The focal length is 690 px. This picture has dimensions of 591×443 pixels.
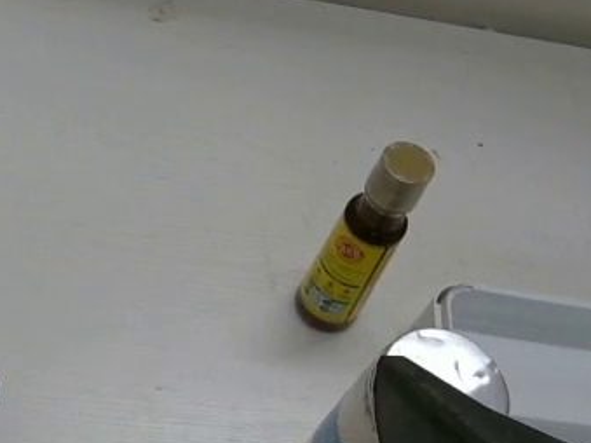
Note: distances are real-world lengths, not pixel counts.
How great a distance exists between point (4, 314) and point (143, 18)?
0.307 m

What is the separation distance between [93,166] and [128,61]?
116 millimetres

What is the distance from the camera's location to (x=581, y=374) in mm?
488

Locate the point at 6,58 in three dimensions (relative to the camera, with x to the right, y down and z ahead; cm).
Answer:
(-23.3, -13.2, 54.1)

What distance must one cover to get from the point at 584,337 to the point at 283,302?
21.3cm

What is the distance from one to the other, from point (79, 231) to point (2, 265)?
0.058 metres

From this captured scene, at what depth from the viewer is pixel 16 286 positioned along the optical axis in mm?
425

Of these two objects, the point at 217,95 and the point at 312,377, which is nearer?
the point at 312,377

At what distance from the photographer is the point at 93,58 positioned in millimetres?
561

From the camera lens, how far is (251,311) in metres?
0.458

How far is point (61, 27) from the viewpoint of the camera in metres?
0.575

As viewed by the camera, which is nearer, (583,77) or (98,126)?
(98,126)

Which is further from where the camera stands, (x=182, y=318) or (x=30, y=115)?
(x=30, y=115)

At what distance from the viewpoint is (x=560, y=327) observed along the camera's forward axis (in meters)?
0.491

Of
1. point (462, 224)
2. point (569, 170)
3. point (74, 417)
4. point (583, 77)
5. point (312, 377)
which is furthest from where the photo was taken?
point (583, 77)

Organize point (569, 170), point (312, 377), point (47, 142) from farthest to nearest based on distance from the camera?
point (569, 170)
point (47, 142)
point (312, 377)

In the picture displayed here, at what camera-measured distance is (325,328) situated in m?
0.464

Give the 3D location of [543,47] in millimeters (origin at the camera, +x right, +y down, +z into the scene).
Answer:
(232, -162, 703)

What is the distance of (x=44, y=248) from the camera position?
0.447m

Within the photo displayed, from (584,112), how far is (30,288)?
1.668 feet

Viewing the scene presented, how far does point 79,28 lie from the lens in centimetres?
57.8

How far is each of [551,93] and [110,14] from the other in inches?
15.80

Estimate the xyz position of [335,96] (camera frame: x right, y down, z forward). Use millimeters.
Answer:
(32, -104, 600)
